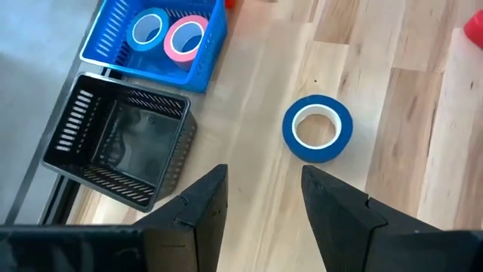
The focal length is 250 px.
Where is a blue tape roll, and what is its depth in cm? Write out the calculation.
Location: (315, 104)
Endpoints: (297, 156), (335, 100)
Size in pixels = sqrt((335 - 297)^2 + (156 - 100)^2) = 68 px
Actual size ≈ 6.3 cm
Depth = focal length * actual size / size in pixels = 250 * 6.3 / 68 = 23.2 cm
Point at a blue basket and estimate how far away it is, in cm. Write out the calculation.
Location: (106, 52)
Endpoints: (98, 16), (219, 49)
Size in pixels = sqrt((219 - 98)^2 + (49 - 16)^2) = 125 px
Actual size ≈ 15.1 cm
Depth = focal length * actual size / size in pixels = 250 * 15.1 / 125 = 30.2 cm
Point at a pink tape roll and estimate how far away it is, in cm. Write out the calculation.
Location: (189, 27)
Endpoints: (174, 61), (193, 15)
Size in pixels = sqrt((193 - 174)^2 + (61 - 15)^2) = 50 px
Actual size ≈ 6.0 cm
Depth = focal length * actual size / size in pixels = 250 * 6.0 / 50 = 30.0 cm
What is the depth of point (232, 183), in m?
0.258
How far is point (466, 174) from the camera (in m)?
0.205
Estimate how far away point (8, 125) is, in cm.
160.5
